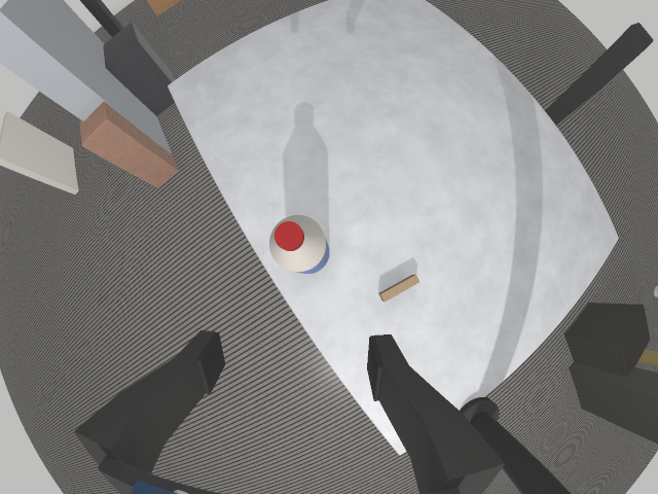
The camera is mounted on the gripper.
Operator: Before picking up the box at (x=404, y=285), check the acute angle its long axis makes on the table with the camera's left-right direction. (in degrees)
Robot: 27 degrees
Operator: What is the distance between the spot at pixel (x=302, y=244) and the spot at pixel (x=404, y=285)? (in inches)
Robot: 7.8 in
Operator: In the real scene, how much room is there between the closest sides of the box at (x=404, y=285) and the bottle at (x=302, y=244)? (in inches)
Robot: 3.9 in
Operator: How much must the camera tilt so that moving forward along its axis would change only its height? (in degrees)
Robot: 8 degrees
